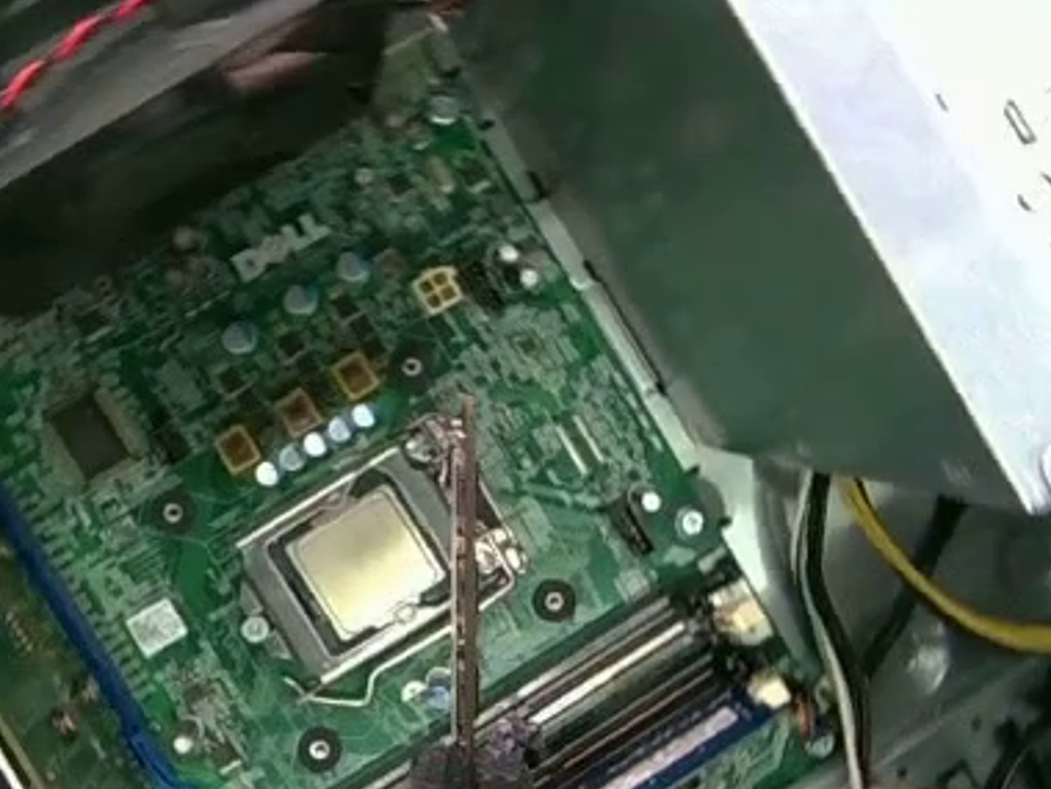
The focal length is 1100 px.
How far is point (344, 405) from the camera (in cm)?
29.8
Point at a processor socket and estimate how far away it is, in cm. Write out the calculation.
Position in the image: (347, 571)
Edges: (320, 492), (404, 644)
Span in pixels = sqrt((404 - 320)^2 + (644 - 492)^2) = 174 px
Real span: about 4.7 cm
Depth = focal length * real span / span in pixels = 1100 * 4.7 / 174 = 29.7 cm
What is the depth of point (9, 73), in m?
0.152
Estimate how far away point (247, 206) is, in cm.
29.8
